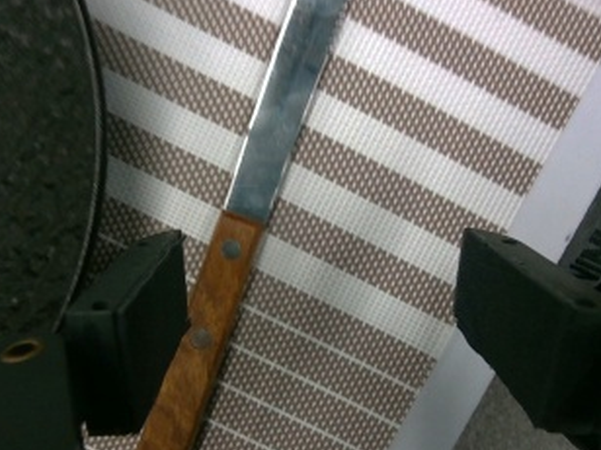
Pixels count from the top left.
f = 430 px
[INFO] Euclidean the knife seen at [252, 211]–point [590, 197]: 4.3 inches
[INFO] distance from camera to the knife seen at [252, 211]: 5.3 inches
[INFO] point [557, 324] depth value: 2.7 inches
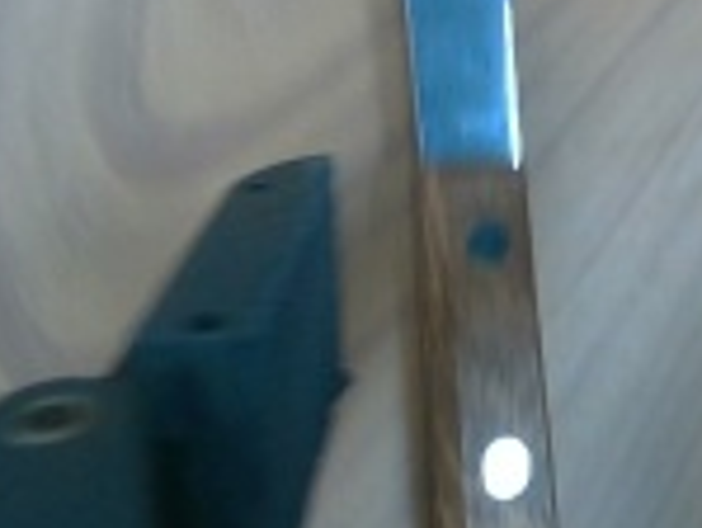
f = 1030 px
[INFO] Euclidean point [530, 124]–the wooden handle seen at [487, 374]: 1.3 inches
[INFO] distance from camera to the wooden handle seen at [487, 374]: 4.9 inches
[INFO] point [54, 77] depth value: 4.8 inches
